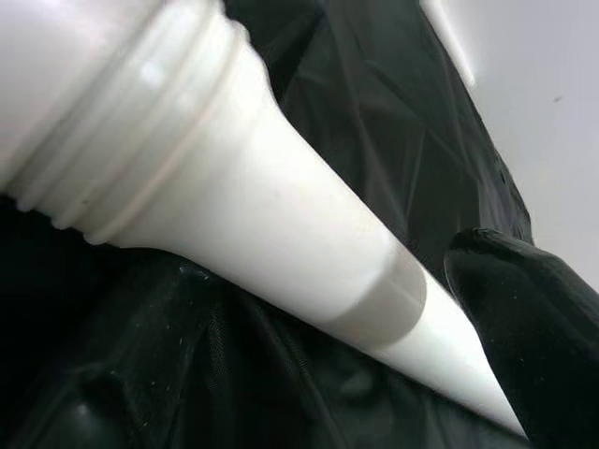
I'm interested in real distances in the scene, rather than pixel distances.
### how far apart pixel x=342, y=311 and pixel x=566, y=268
roughly 4.9 cm

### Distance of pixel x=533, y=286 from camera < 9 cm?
yep

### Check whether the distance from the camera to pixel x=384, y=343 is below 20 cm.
yep

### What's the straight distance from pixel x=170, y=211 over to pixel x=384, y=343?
roughly 7.1 cm

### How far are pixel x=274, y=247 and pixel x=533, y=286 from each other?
roughly 4.9 cm

